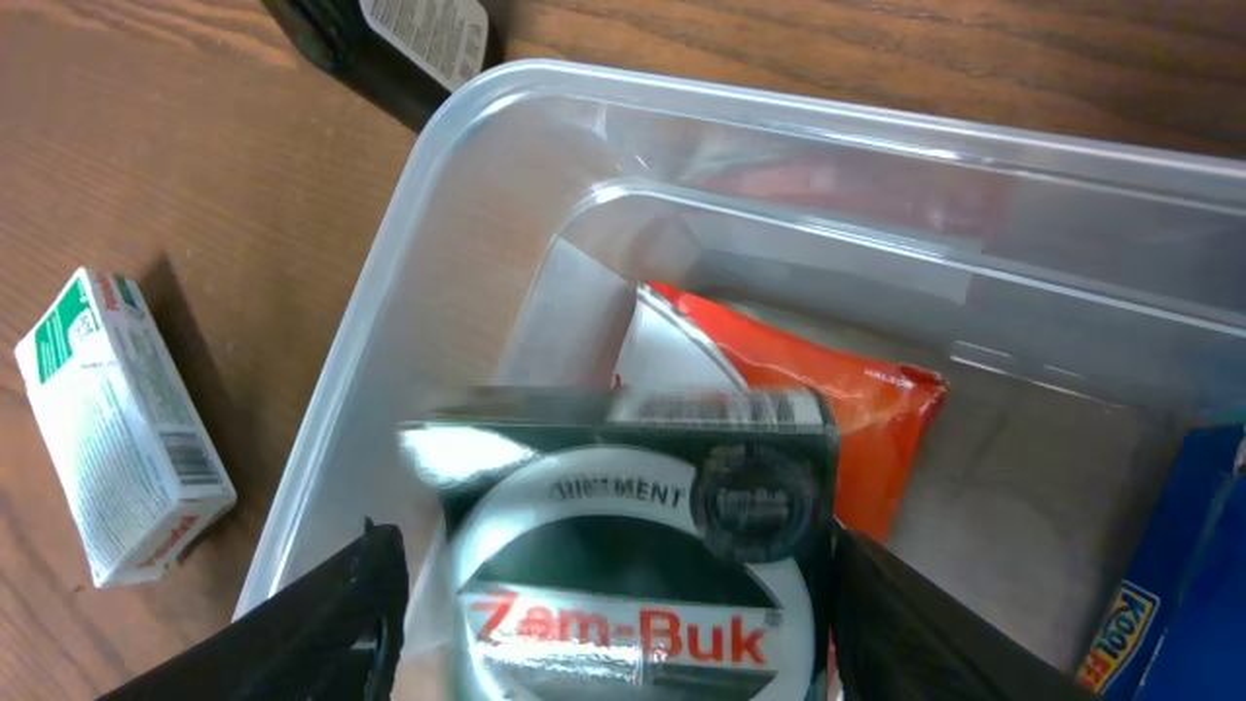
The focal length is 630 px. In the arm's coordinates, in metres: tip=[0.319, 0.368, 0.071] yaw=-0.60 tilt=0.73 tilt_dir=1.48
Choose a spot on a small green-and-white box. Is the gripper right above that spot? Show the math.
Small green-and-white box: at (119, 433)
Where the gripper would land: (615, 579)
Gap right in the image ≈ -0.216 m
Gap up in the image ≈ 0.029 m
Image right, in the arm's axes = (cos(yaw), sin(yaw)) = (cos(-0.60), sin(-0.60)) = (0.825, -0.565)
Image up, in the arm's axes = (-sin(yaw), cos(yaw)) = (0.565, 0.825)
Move = gap right * image right + gap up * image up = -0.216 * (0.825, -0.565) + 0.029 * (0.565, 0.825) = (-0.162, 0.146) m
Goal = tip + move = (0.319, 0.368) + (-0.162, 0.146) = (0.157, 0.514) m
Distance to move = sqrt((-0.162)^2 + 0.146^2) = 0.218 m
Lined up (within 0.02 m)? 0.218 >= 0.02, so no
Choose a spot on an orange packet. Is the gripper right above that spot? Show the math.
Orange packet: at (884, 433)
Where the gripper would land: (615, 579)
Gap right in the image ≈ 0.038 m
Gap up in the image ≈ 0.024 m
Image right, in the arm's axes = (cos(yaw), sin(yaw)) = (cos(-0.60), sin(-0.60)) = (0.825, -0.565)
Image up, in the arm's axes = (-sin(yaw), cos(yaw)) = (0.565, 0.825)
Move = gap right * image right + gap up * image up = 0.038 * (0.825, -0.565) + 0.024 * (0.565, 0.825) = (0.045, -0.002) m
Goal = tip + move = (0.319, 0.368) + (0.045, -0.002) = (0.364, 0.366) m
Distance to move = sqrt(0.045^2 + (-0.002)^2) = 0.045 m
Lined up (within 0.02 m)? 0.045 >= 0.02, so no
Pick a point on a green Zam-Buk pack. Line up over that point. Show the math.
Green Zam-Buk pack: at (633, 526)
Where the gripper would land: (615, 579)
Gap right in the image ≈ 0.007 m
Gap up in the image ≈ 0.009 m
Image right, in the arm's axes = (cos(yaw), sin(yaw)) = (cos(-0.60), sin(-0.60)) = (0.825, -0.565)
Image up, in the arm's axes = (-sin(yaw), cos(yaw)) = (0.565, 0.825)
Move = gap right * image right + gap up * image up = 0.007 * (0.825, -0.565) + 0.009 * (0.565, 0.825) = (0.011, 0.003) m
Goal = tip + move = (0.319, 0.368) + (0.011, 0.003) = (0.330, 0.371) m
Distance to move = sqrt(0.011^2 + 0.003^2) = 0.011 m
Already lined up (within 0.02 m)? 0.011 < 0.02, so yes
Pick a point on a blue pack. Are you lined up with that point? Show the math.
Blue pack: at (1190, 555)
Where the gripper would land: (615, 579)
Gap right in the image ≈ 0.086 m
Gap up in the image ≈ 0.002 m
Image right, in the arm's axes = (cos(yaw), sin(yaw)) = (cos(-0.60), sin(-0.60)) = (0.825, -0.565)
Image up, in the arm's axes = (-sin(yaw), cos(yaw)) = (0.565, 0.825)
Move = gap right * image right + gap up * image up = 0.086 * (0.825, -0.565) + 0.002 * (0.565, 0.825) = (0.072, -0.047) m
Goal = tip + move = (0.319, 0.368) + (0.072, -0.047) = (0.391, 0.321) m
Distance to move = sqrt(0.072^2 + (-0.047)^2) = 0.086 m
Lined up (within 0.02 m)? 0.086 >= 0.02, so no
